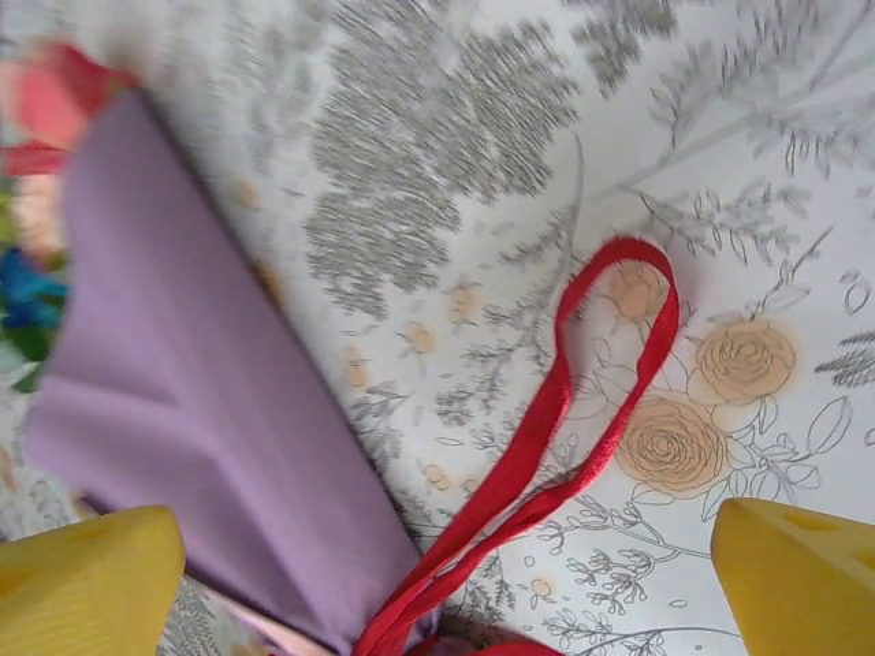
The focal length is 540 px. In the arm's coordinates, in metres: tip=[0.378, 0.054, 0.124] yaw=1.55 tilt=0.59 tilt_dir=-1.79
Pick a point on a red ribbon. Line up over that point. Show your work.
Red ribbon: pixel (427, 586)
Where the gripper would land: (626, 338)
Error right in the image ~ -0.072 m
Error up in the image ~ -0.130 m
Image right, in the arm's axes = (cos(yaw), sin(yaw)) = (cos(1.55), sin(1.55)) = (0.021, 1.000)
Image up, in the arm's axes = (-sin(yaw), cos(yaw)) = (-1.000, 0.021)
Move = error right * image right + error up * image up = -0.072 * (0.021, 1.000) + (-0.130) * (-1.000, 0.021) = (0.128, -0.075) m
Goal = tip + move = (0.378, 0.054) + (0.128, -0.075) = (0.506, -0.021) m
Length of the move = sqrt(0.128**2 + (-0.075)**2) = 0.148 m
Already lined up (within 0.02 m)? 0.148 >= 0.02, so no
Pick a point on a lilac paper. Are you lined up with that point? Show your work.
Lilac paper: pixel (183, 399)
Where the gripper would land: (626, 338)
Error right in the image ~ -0.170 m
Error up in the image ~ -0.041 m
Image right, in the arm's axes = (cos(yaw), sin(yaw)) = (cos(1.55), sin(1.55)) = (0.021, 1.000)
Image up, in the arm's axes = (-sin(yaw), cos(yaw)) = (-1.000, 0.021)
Move = error right * image right + error up * image up = -0.170 * (0.021, 1.000) + (-0.041) * (-1.000, 0.021) = (0.037, -0.171) m
Goal = tip + move = (0.378, 0.054) + (0.037, -0.171) = (0.415, -0.117) m
Length of the move = sqrt(0.037**2 + (-0.171)**2) = 0.175 m
Lined up (within 0.02 m)? 0.175 >= 0.02, so no
